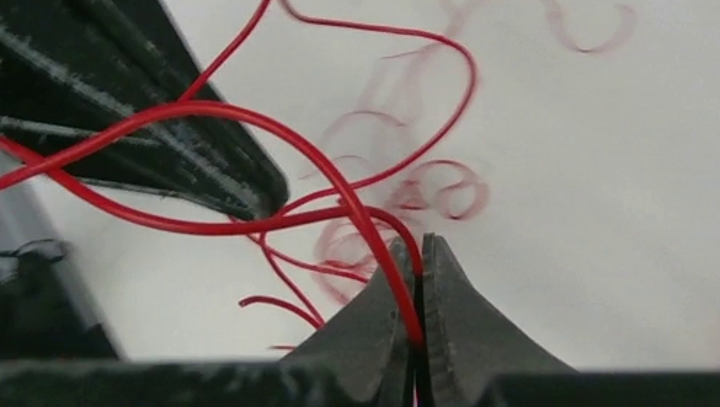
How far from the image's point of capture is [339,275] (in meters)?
0.520

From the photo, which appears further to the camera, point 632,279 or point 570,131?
point 570,131

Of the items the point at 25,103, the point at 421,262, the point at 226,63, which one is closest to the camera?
the point at 421,262

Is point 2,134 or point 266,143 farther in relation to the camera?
point 266,143

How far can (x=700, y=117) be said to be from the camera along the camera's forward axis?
1.388ft

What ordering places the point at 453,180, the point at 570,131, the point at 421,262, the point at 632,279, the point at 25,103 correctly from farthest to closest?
the point at 453,180
the point at 570,131
the point at 632,279
the point at 25,103
the point at 421,262

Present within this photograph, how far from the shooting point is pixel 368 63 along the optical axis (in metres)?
0.580

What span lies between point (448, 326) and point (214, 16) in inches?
26.59

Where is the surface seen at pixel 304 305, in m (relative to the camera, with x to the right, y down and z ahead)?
(-0.044, 0.083, 0.528)

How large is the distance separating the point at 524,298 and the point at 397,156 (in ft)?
0.538

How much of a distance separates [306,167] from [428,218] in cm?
12.9

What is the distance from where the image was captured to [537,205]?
18.12 inches

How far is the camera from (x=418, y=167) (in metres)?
0.519

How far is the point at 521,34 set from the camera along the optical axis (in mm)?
514

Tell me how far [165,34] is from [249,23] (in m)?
0.530

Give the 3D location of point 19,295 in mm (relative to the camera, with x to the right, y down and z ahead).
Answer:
(-320, 86, 634)

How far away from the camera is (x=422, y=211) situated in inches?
19.85

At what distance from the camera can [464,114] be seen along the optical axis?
1.688ft

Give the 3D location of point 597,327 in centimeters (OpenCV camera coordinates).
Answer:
(16.1, 8.4, 41.4)

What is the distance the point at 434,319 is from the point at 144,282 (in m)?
0.569

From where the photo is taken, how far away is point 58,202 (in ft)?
2.350

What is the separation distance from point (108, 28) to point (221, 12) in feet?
1.888

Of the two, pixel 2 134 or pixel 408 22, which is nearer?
pixel 2 134
